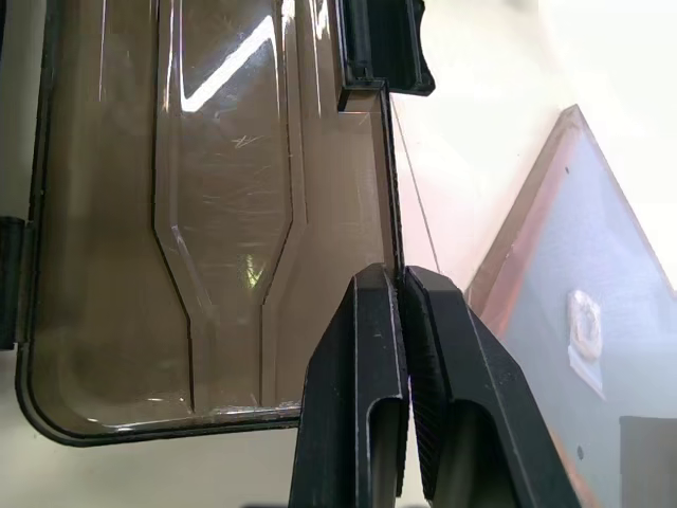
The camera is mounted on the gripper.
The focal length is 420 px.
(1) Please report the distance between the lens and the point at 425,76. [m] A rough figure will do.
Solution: Its depth is about 0.11 meters.
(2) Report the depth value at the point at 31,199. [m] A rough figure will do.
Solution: Roughly 0.09 meters.
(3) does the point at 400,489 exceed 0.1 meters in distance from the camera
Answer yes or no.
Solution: No
